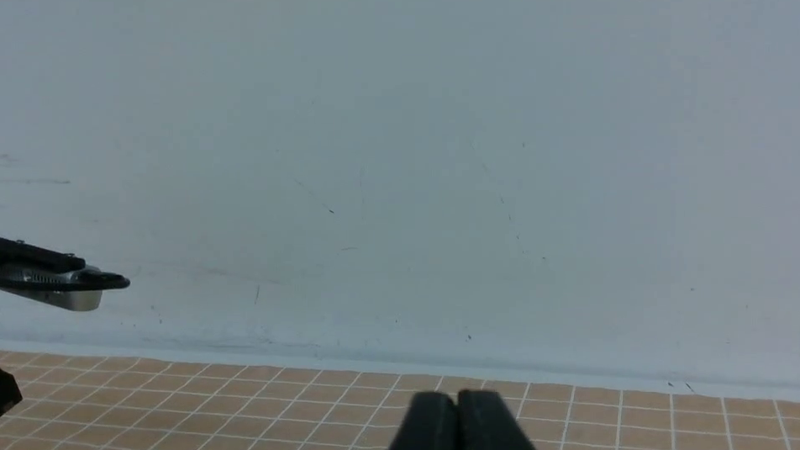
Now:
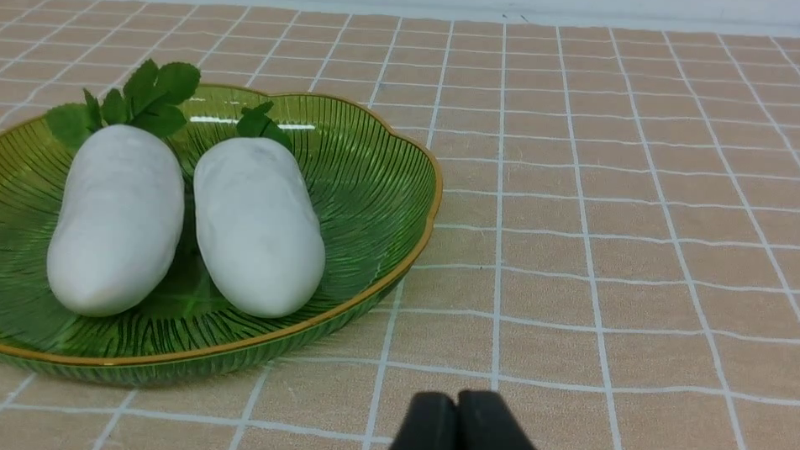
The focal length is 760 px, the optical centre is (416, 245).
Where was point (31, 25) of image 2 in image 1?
[270, 398]
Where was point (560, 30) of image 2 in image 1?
[725, 403]
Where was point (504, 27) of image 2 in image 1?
[671, 398]
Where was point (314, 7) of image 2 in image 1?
[497, 375]
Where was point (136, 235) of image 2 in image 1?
out of view
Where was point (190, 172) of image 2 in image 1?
out of view
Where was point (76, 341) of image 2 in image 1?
out of view
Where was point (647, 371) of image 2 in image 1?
out of view
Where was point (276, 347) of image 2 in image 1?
out of view
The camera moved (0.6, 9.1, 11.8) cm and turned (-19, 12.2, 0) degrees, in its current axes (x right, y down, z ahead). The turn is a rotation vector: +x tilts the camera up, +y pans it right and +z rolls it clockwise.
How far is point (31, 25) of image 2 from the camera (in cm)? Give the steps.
Same point in image 1: (270, 398)
Lens distortion: small
With the camera's turn undone = (270, 398) rotated by (19, -12.2, 0) degrees = (94, 144)
Parallax in y = 144 - 25 = 119 px
Pixels from centre = 144 - 245 = -101 px
Depth = (focal length * move down - pixels from centre * move ahead) / parallax = (760 * 9.1 - (-101) * 11.8) / 119 = (6916 - (-1191.8)) / 119 = 8107.8 / 119 = 68.1 cm
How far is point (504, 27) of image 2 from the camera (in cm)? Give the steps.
Same point in image 1: (671, 398)
Lens distortion: small
With the camera's turn undone = (671, 398) rotated by (19, -12.2, 0) degrees = (498, 141)
Parallax in y = 141 - 27 = 114 px
Pixels from centre = 141 - 245 = -104 px
Depth = (focal length * move down - pixels from centre * move ahead) / parallax = (760 * 9.1 - (-104) * 11.8) / 114 = (6916 - (-1227.2)) / 114 = 8143.2 / 114 = 71.4 cm
